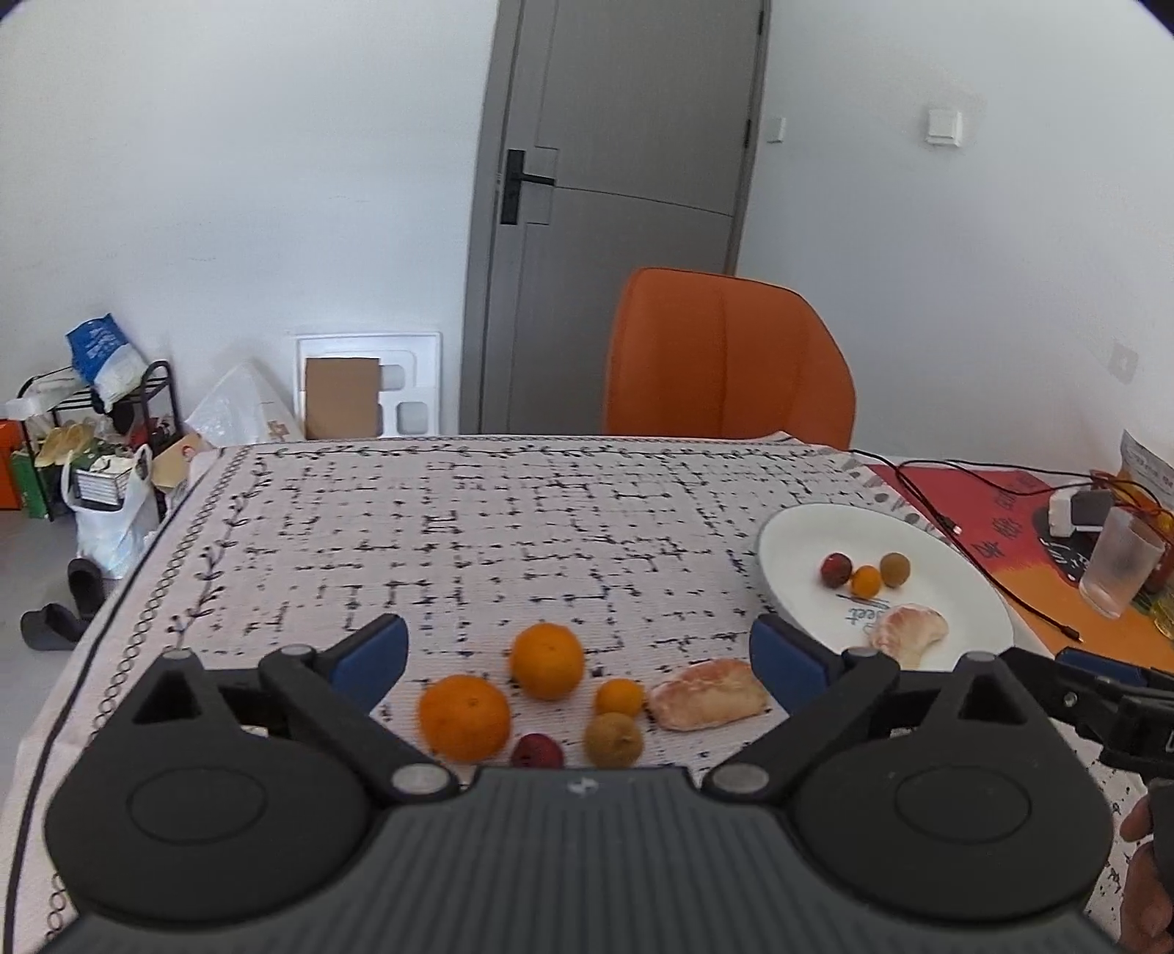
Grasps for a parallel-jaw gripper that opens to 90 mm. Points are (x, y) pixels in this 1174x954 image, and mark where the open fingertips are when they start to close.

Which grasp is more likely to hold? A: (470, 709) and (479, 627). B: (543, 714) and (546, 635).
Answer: B

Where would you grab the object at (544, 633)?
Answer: [[473, 663], [606, 652]]

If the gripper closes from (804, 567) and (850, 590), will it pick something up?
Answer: No

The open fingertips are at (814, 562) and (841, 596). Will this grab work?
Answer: Yes

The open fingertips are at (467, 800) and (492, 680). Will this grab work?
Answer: Yes

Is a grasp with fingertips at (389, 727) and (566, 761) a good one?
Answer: No

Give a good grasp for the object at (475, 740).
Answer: [[398, 722], [532, 727]]

